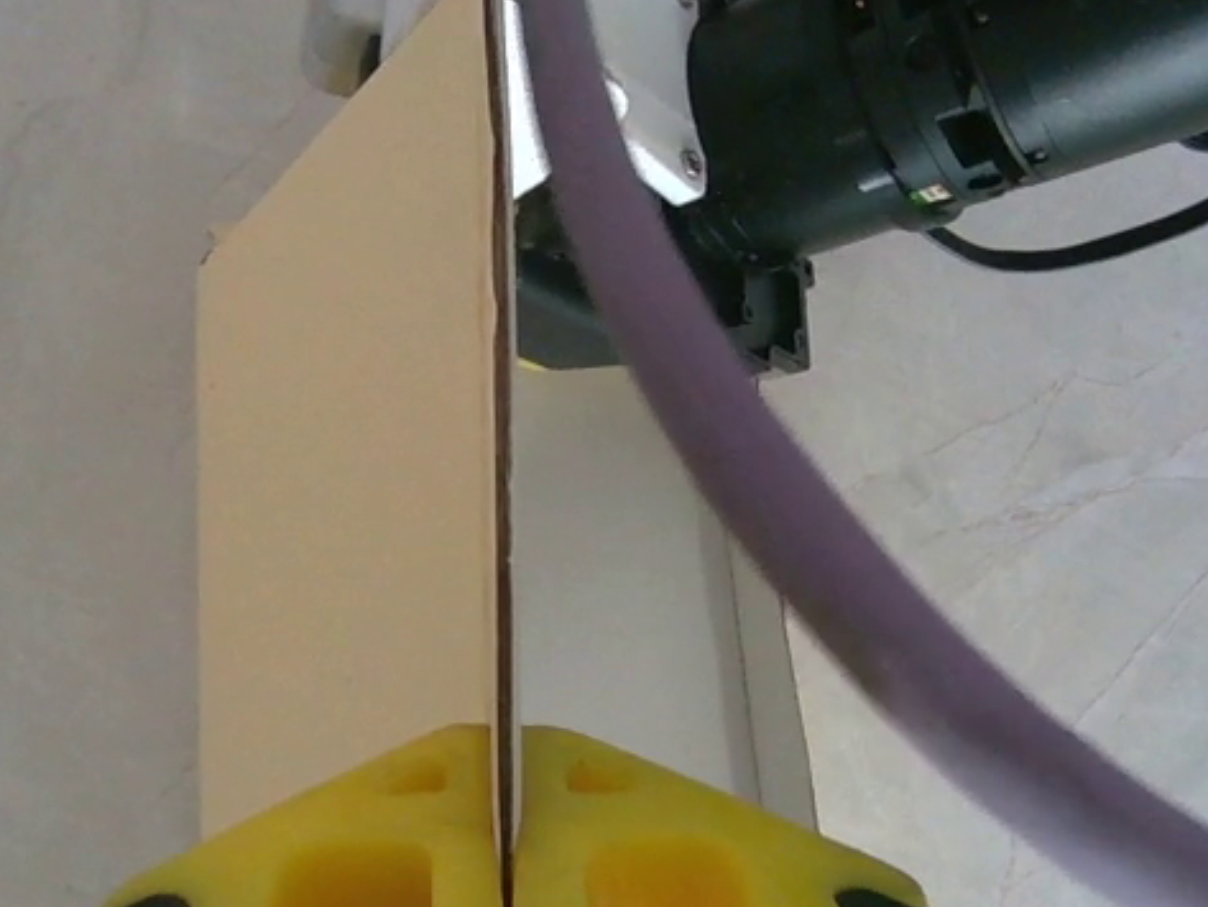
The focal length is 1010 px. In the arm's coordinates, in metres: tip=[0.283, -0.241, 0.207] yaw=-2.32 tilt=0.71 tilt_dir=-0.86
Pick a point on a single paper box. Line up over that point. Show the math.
Single paper box: pixel (348, 456)
Where the gripper would land: (437, 708)
Error right in the picture ≈ -0.017 m
Error up in the picture ≈ 0.039 m
Picture right, in the arm's axes = (cos(yaw), sin(yaw)) = (cos(-2.32), sin(-2.32)) = (-0.681, -0.732)
Picture up, in the arm's axes = (-sin(yaw), cos(yaw)) = (0.732, -0.681)
Move = error right * picture right + error up * picture up = -0.017 * (-0.681, -0.732) + 0.039 * (0.732, -0.681) = (0.040, -0.014) m
Goal = tip + move = (0.283, -0.241) + (0.040, -0.014) = (0.323, -0.255) m
Length of the move = sqrt(0.040^2 + (-0.014)^2) = 0.042 m
Already lined up (within 0.02 m)? 0.042 >= 0.02, so no
